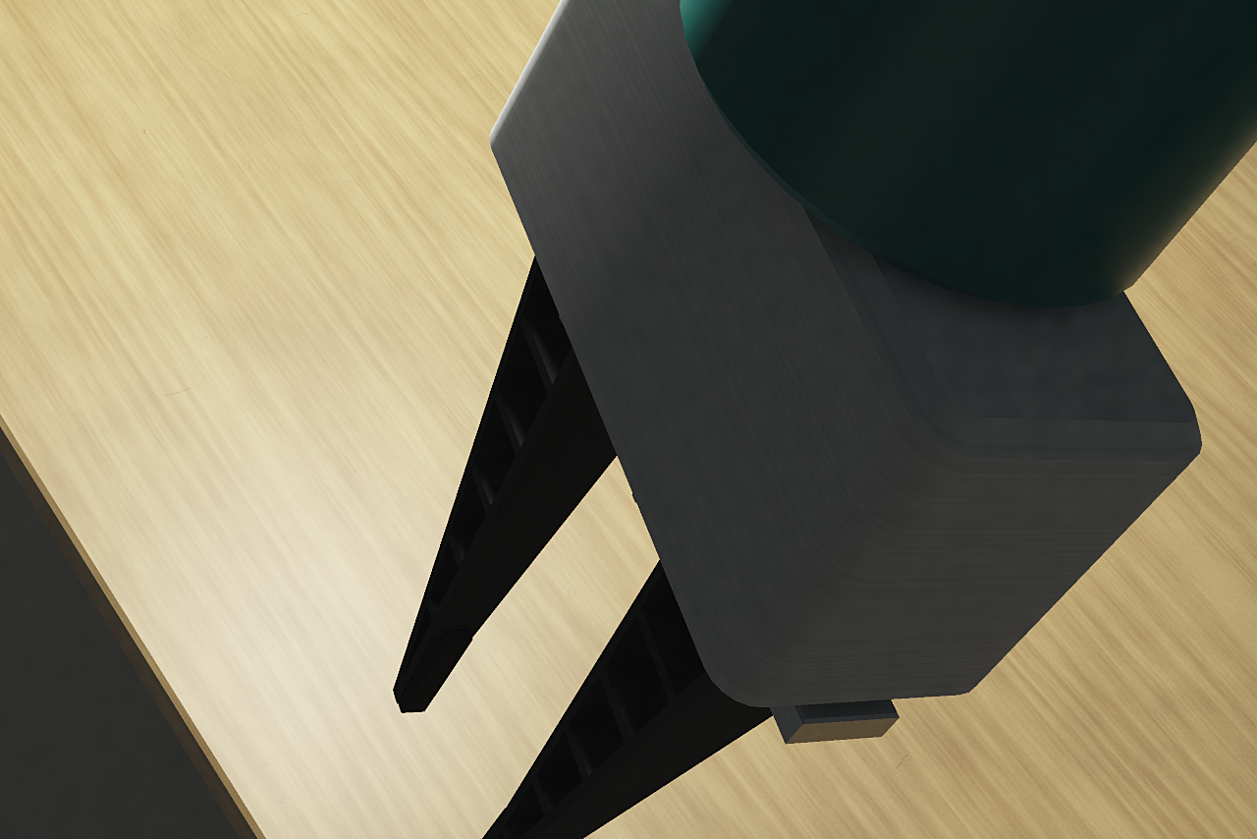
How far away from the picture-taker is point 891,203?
25.1cm

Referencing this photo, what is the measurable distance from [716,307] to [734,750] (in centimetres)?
47.3

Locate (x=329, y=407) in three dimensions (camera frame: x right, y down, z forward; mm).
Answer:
(-112, -5, 796)

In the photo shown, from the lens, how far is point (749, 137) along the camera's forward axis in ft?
0.84

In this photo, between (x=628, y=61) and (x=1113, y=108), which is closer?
(x=1113, y=108)

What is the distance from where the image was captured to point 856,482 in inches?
10.07

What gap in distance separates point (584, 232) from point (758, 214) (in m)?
0.04

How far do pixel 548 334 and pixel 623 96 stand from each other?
6.0 cm

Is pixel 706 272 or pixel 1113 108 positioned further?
pixel 706 272

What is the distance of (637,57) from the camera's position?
0.30 meters

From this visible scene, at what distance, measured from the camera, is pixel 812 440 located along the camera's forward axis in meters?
0.26

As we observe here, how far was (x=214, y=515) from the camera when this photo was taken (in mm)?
764

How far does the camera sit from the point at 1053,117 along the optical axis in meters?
0.24

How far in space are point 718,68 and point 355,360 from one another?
562 mm

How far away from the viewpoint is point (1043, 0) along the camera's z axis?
0.756 feet

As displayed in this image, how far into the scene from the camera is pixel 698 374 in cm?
28.5

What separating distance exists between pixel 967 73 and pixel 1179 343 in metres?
0.65

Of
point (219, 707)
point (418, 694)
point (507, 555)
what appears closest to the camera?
point (507, 555)

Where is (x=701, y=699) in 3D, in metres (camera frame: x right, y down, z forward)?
(0.011, 0.041, 0.309)

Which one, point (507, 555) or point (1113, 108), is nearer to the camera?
point (1113, 108)

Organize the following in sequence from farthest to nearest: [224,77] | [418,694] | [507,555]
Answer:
1. [224,77]
2. [418,694]
3. [507,555]

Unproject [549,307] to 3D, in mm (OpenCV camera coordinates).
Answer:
(-13, -19, 354)

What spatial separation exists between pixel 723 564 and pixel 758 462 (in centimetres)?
1.5
